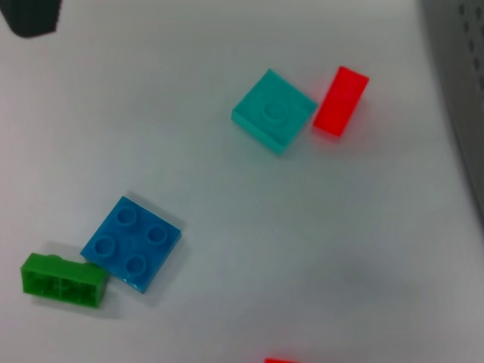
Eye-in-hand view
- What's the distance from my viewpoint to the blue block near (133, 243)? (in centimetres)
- 19.6 cm
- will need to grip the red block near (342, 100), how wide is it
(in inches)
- 0.6 in
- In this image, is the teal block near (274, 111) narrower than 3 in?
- yep
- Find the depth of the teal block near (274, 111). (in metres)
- 0.223 m
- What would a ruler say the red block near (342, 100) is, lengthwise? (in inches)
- 1.3 in
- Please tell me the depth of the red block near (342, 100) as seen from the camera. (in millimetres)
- 223 mm
